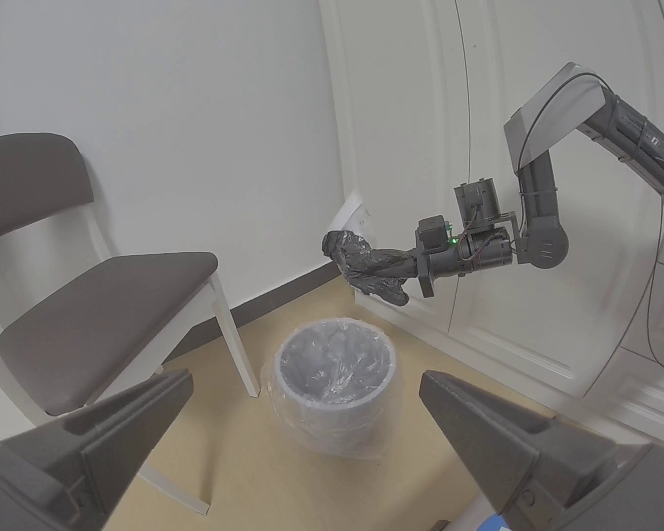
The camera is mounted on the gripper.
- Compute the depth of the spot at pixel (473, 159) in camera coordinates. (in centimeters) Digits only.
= 45.5
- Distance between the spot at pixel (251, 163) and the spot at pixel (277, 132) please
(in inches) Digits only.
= 5.9
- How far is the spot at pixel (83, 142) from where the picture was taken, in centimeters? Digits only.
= 41.9
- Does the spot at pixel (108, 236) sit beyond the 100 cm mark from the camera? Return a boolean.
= False
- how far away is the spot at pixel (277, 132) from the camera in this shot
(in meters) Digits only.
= 0.788
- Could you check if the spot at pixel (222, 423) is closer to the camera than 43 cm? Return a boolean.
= False
